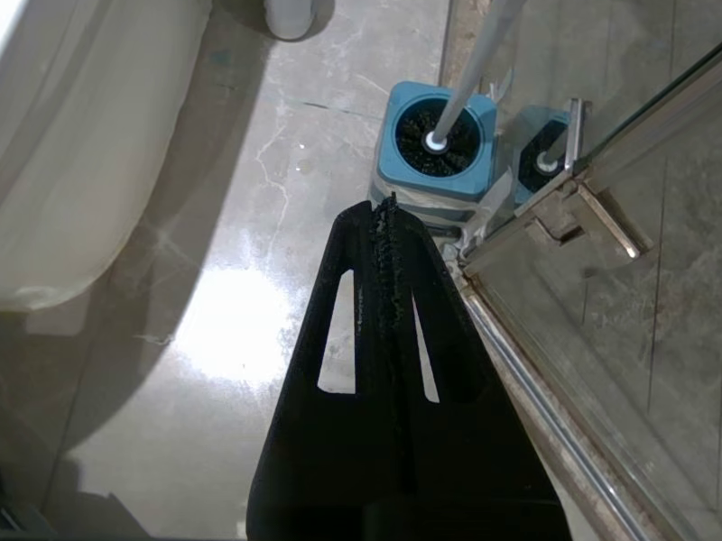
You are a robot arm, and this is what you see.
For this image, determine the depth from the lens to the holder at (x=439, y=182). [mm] Maybe 518 mm.
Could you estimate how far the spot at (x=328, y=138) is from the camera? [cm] 71.0 cm or so.
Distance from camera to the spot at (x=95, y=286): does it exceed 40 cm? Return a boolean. True
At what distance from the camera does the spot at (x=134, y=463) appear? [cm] I'd estimate 60.8 cm.
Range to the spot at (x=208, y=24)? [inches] 28.2 in, roughly.
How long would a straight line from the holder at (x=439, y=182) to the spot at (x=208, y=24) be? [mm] ~405 mm
